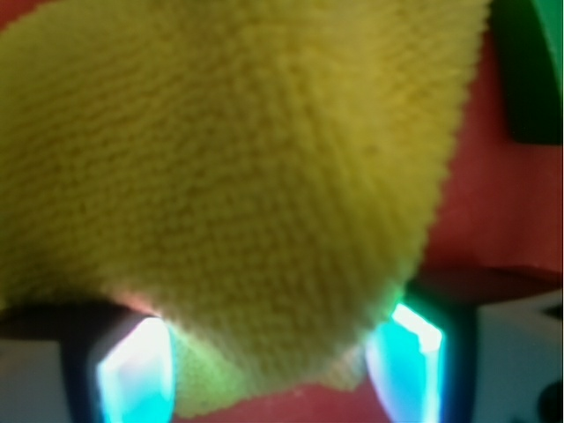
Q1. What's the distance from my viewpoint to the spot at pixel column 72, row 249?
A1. Maybe 4.8 cm.

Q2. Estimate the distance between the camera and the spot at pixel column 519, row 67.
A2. The camera is 4.5 cm from the spot at pixel column 519, row 67.

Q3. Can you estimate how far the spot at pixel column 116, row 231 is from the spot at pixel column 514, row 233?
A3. My estimate is 7.7 cm.

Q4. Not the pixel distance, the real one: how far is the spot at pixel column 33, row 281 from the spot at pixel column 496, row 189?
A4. Best guess: 8.9 cm.

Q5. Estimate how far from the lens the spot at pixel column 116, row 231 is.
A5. Estimated at 4.9 cm.

